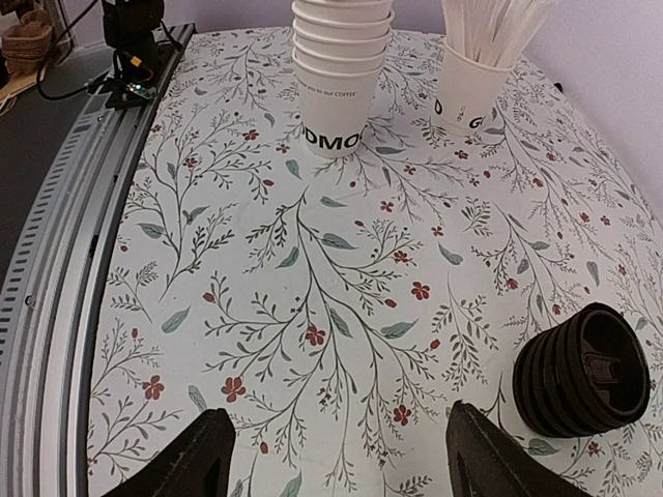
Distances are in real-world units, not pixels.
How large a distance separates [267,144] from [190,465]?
1.172 ft

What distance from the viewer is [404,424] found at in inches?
8.96

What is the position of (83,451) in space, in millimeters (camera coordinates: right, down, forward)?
(-189, 156, 189)

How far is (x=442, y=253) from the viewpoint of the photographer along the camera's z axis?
313 millimetres

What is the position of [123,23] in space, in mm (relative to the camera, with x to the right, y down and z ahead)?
(-279, -297, 348)

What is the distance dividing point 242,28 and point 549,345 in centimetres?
75.9

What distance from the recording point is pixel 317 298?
11.01 inches

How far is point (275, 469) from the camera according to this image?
20.4cm

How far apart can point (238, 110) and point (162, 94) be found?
0.449 feet

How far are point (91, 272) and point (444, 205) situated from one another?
13.84 inches

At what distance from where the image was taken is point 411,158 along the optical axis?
382 mm

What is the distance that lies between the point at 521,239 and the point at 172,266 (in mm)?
338

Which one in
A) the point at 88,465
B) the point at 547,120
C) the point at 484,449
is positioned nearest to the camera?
the point at 484,449

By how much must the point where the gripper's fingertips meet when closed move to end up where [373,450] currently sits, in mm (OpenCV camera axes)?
(27, 90, 123)

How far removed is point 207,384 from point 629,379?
0.31 meters

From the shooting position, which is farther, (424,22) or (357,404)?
(424,22)

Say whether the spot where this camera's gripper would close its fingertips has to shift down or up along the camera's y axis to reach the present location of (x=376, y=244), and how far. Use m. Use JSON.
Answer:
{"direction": "up", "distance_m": 0.053}

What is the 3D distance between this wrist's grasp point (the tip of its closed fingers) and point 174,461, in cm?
4.8

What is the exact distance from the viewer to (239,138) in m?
0.38

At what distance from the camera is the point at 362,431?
22.3 cm

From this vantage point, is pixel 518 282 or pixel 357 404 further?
pixel 518 282

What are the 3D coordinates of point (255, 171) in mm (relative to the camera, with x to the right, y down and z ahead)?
(-80, -77, 355)

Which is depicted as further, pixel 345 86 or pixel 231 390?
pixel 345 86

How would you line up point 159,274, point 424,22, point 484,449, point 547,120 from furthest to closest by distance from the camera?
point 424,22
point 547,120
point 159,274
point 484,449

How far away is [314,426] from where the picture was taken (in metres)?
0.22

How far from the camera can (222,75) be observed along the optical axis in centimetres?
46.7

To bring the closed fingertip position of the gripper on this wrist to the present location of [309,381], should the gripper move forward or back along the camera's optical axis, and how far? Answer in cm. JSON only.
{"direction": "forward", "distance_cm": 14.9}
